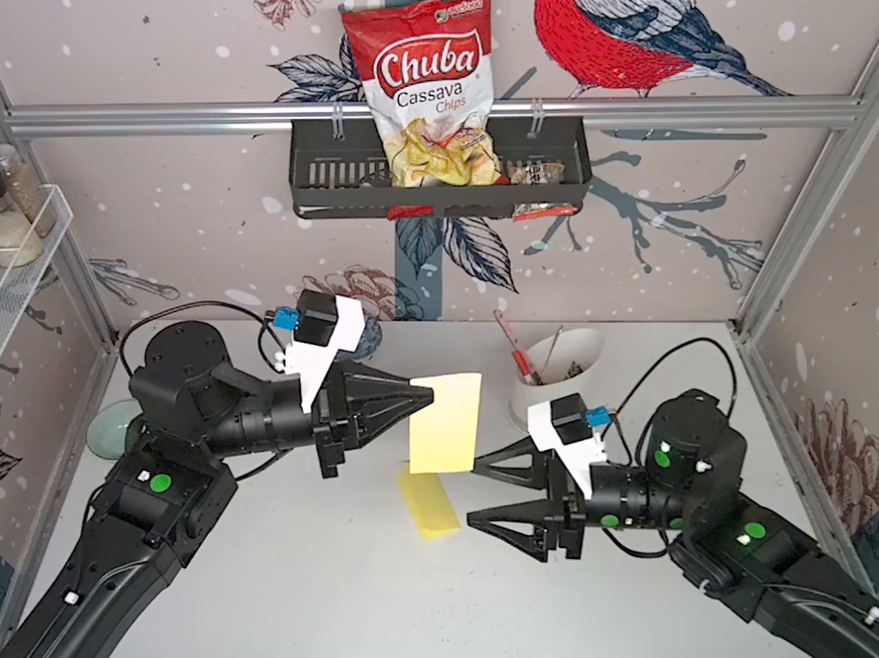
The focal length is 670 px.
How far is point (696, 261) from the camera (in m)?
1.202
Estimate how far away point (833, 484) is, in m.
1.055
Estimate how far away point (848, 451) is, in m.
1.020
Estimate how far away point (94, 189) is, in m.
1.066
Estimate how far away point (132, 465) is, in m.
0.515
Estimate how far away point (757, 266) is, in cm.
120.6
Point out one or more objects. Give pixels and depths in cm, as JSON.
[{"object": "black cap salt shaker", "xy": [11, 243], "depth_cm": 84.7}]
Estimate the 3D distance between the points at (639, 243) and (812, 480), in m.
0.481
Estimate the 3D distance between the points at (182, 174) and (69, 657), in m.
0.831
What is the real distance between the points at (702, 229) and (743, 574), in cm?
80.7
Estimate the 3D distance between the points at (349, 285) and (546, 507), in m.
0.745
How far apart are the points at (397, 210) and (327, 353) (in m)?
0.466
